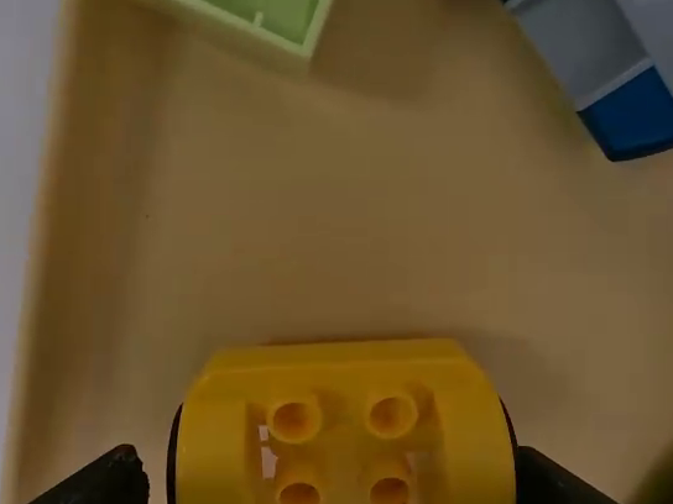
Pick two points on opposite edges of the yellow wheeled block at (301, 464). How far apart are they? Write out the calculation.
Real size: about 5.6 cm
Endpoints: (175, 464), (514, 464)
Size in pixels = 514 - 175 = 339 px
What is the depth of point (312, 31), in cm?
6.4
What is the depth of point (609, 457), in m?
0.116
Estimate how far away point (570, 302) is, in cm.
10.3
